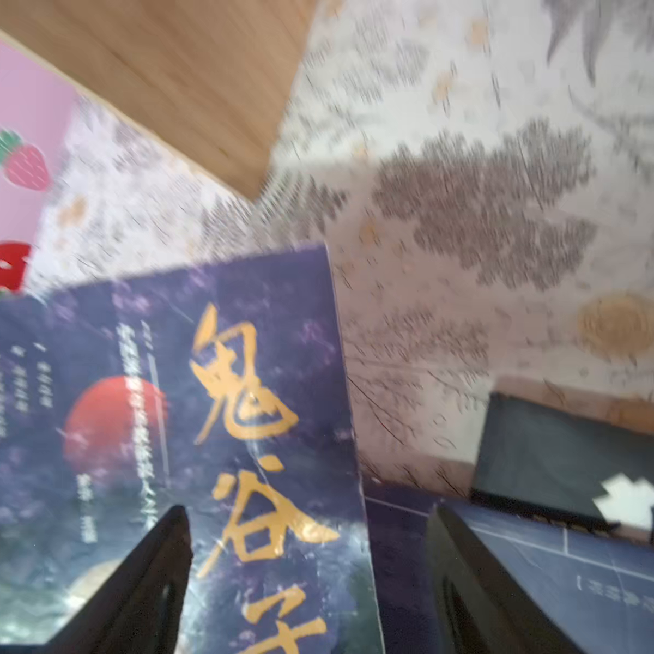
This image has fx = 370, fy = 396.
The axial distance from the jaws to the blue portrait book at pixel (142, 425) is 0.036 m.
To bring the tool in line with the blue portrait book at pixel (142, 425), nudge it left.
